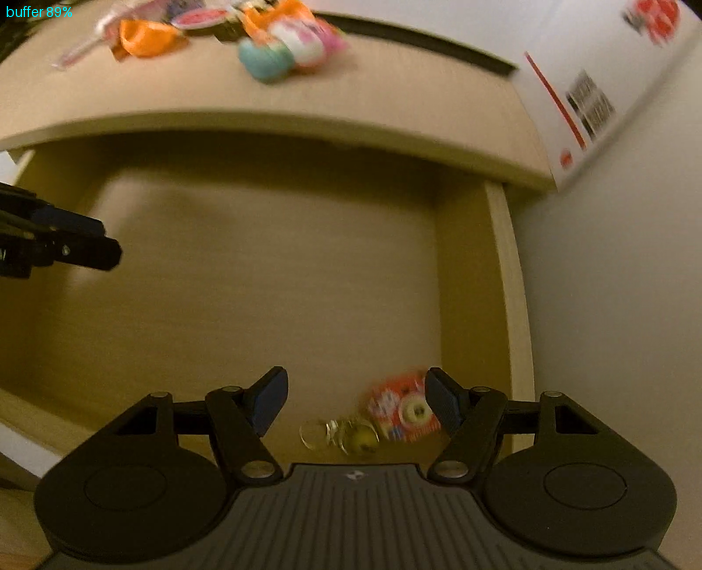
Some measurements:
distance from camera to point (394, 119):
18 cm
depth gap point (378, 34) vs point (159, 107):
6 cm
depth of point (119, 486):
4 cm
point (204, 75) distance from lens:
17 cm
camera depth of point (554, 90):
20 cm
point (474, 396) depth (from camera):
9 cm
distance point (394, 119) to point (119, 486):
21 cm
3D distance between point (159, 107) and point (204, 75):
4 cm
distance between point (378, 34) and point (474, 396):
29 cm
